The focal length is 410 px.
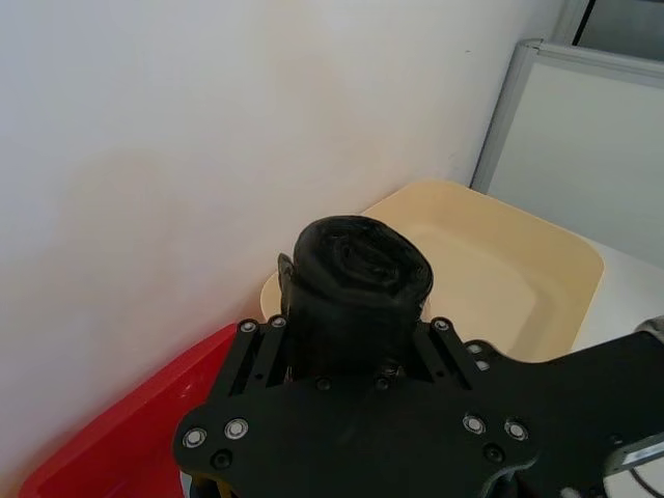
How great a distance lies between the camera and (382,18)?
0.366 meters

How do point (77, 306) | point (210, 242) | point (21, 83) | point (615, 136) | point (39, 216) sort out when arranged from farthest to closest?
1. point (615, 136)
2. point (210, 242)
3. point (77, 306)
4. point (39, 216)
5. point (21, 83)

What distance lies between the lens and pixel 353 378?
0.389 ft

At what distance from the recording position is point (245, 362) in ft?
0.453

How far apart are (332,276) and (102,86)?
0.542 ft

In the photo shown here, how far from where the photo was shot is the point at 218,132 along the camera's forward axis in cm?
27.5

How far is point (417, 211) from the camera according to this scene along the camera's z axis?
60.5 cm

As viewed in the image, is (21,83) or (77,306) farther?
(77,306)

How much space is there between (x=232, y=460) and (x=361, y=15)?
350mm

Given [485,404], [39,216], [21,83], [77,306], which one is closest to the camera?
[485,404]

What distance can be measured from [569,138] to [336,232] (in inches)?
27.66

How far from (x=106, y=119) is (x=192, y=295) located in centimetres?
15.5

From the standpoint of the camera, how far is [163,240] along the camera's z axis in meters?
0.277

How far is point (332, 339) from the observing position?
0.416 ft

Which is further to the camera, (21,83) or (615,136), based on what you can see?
(615,136)

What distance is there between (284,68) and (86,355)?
239 millimetres

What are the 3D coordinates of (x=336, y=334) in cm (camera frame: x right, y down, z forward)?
(0.1, 2.8, 12.6)

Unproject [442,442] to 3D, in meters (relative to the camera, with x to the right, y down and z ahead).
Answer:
(0.026, 0.049, 0.099)

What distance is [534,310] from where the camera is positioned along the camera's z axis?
51.0 centimetres

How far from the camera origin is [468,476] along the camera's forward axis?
9.2 cm

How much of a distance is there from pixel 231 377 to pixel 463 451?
71 mm

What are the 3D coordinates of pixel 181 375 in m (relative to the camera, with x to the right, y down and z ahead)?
(-0.114, 0.099, 0.304)
